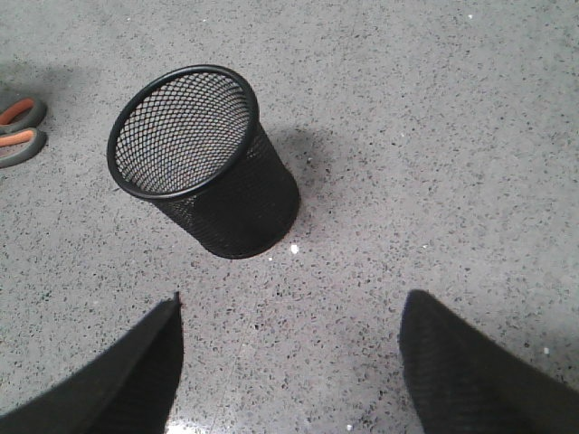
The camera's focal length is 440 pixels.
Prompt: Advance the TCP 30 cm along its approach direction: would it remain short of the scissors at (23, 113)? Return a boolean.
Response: true

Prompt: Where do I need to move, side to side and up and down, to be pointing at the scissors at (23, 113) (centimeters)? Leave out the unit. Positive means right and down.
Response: (-26.5, -0.2)

